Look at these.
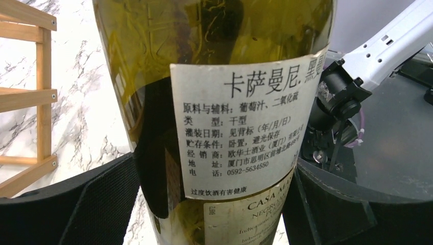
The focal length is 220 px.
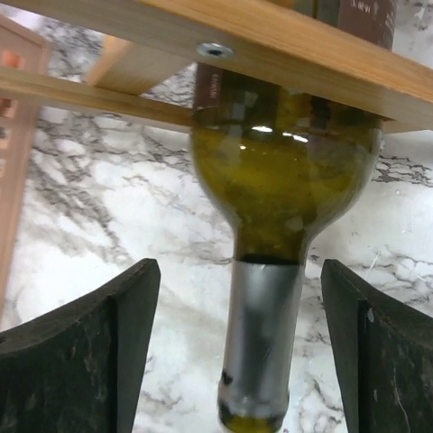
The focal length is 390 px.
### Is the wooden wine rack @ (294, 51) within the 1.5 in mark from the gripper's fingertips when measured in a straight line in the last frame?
No.

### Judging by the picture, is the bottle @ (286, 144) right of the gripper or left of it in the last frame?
Right.

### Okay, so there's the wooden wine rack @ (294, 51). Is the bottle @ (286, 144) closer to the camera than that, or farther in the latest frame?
Farther.

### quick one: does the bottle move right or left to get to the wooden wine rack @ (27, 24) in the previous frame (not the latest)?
Left.

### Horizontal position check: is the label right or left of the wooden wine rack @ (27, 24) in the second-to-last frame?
Right.

